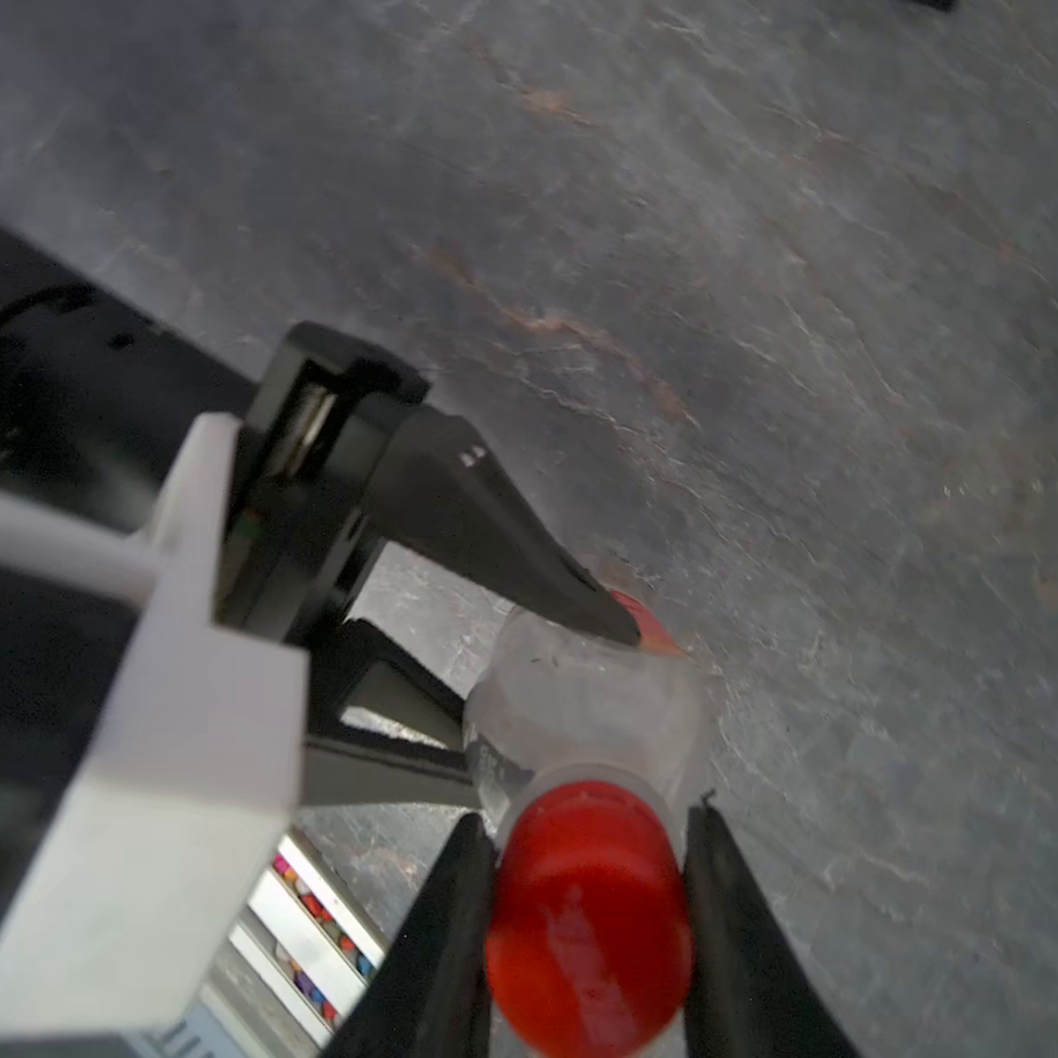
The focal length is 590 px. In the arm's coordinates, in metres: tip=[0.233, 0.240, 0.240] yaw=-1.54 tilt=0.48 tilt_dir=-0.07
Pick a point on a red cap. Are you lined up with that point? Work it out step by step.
Red cap: pixel (583, 914)
Where the gripper would land: (559, 620)
Gap right in the image ≈ -0.002 m
Gap up in the image ≈ 0.004 m
Image right, in the arm's axes = (cos(yaw), sin(yaw)) = (cos(-1.54), sin(-1.54)) = (0.031, -1.000)
Image up, in the arm's axes = (-sin(yaw), cos(yaw)) = (1.000, 0.031)
Move = gap right × image right + gap up × image up = -0.002 × (0.031, -1.000) + 0.004 × (1.000, 0.031) = (0.004, 0.002) m
Goal = tip + move = (0.233, 0.240) + (0.004, 0.002) = (0.237, 0.242) m
Length of the move = √(0.004² + 0.002²) = 0.004 m
Lined up (within 0.02 m)? 0.004 < 0.02, so yes
